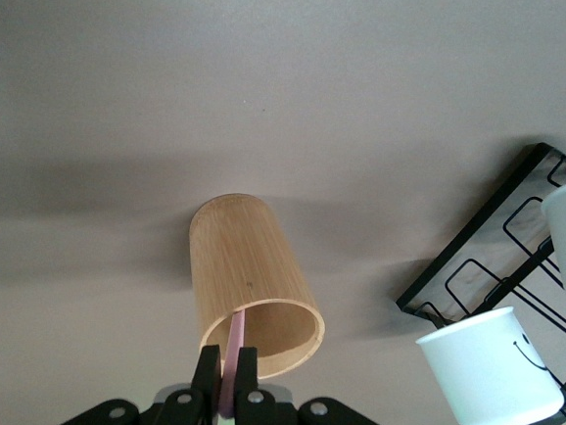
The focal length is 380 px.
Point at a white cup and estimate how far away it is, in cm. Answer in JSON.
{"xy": [488, 366], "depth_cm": 31.4}
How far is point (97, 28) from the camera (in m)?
0.237
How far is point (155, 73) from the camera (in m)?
0.258
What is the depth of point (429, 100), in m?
0.310
